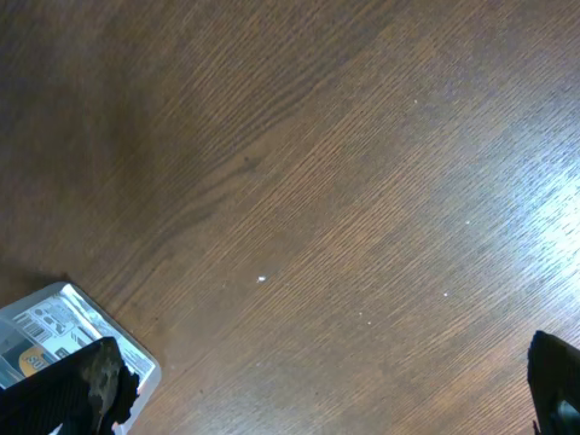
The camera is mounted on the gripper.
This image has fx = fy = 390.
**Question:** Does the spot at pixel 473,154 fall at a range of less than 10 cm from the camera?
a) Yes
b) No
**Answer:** b

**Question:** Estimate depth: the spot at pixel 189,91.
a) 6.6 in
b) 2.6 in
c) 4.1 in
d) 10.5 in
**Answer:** d

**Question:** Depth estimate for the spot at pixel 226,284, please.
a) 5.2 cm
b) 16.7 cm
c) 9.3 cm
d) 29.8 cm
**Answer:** d

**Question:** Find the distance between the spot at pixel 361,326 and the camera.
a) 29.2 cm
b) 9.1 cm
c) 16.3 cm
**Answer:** a

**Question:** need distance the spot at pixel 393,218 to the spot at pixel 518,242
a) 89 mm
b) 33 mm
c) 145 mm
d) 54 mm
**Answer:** a

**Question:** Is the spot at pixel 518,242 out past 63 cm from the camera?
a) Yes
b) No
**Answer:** b

